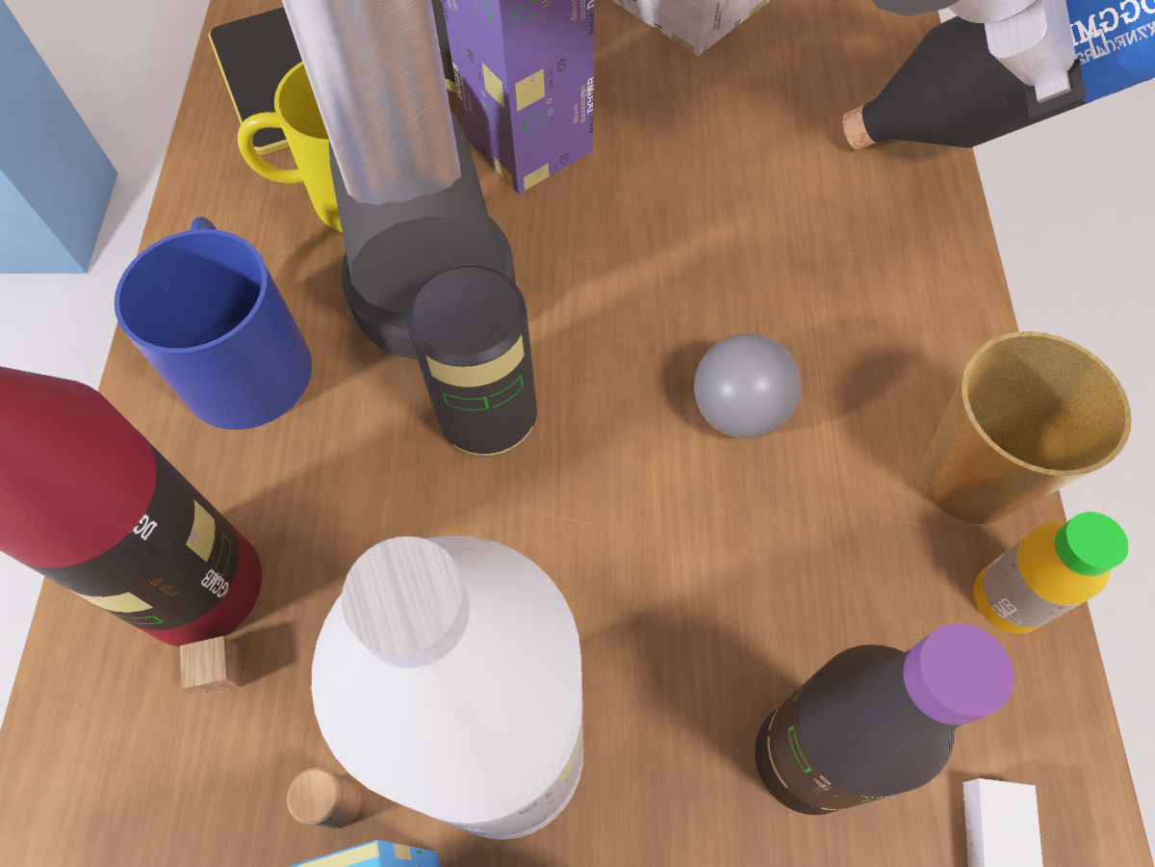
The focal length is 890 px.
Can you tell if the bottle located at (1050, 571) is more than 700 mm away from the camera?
no
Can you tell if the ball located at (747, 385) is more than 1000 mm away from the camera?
no
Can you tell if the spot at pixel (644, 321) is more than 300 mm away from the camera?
yes
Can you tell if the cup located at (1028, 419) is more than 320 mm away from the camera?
yes
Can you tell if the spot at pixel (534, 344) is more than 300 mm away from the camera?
yes
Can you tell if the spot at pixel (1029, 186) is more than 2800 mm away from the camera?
no
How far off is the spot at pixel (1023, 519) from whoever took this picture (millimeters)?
558 mm
